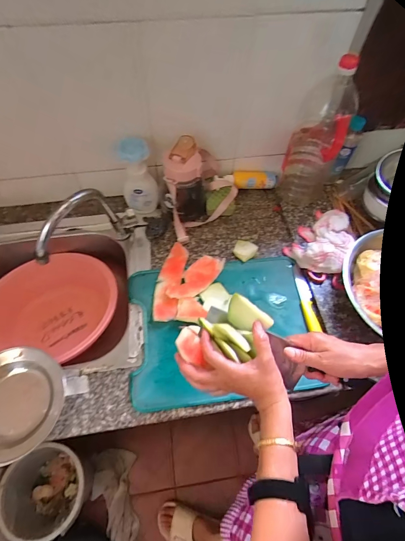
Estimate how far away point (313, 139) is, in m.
0.61
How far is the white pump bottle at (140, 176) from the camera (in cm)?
69.8
